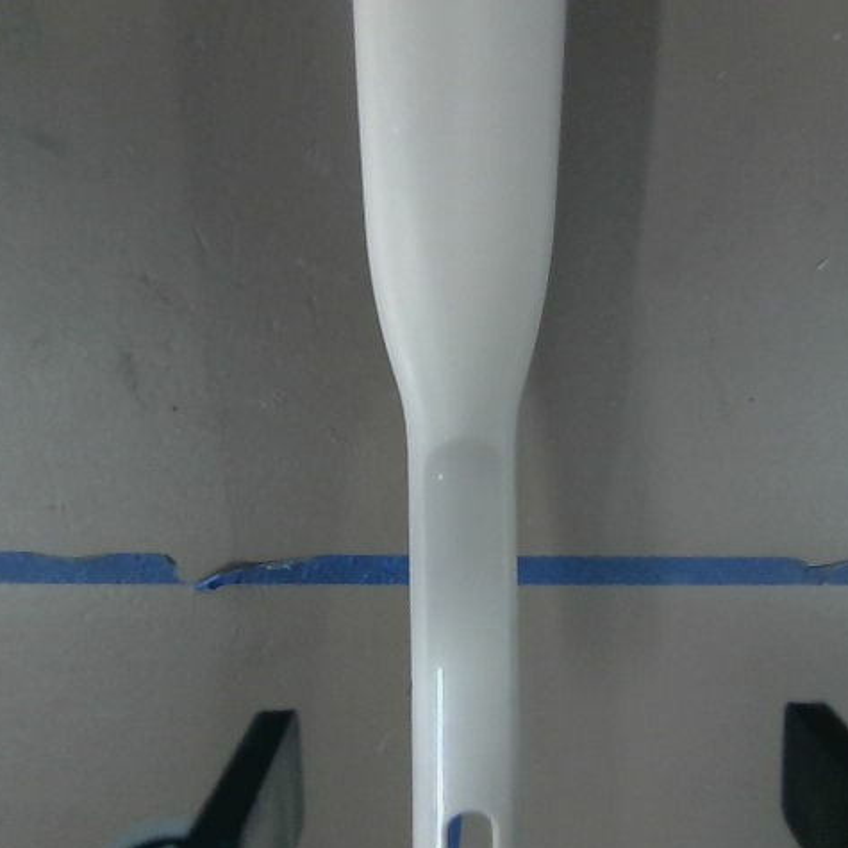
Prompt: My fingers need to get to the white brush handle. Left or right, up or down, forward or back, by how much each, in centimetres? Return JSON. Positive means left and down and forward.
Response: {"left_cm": 1.5, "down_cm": -12.3, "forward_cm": 0.4}

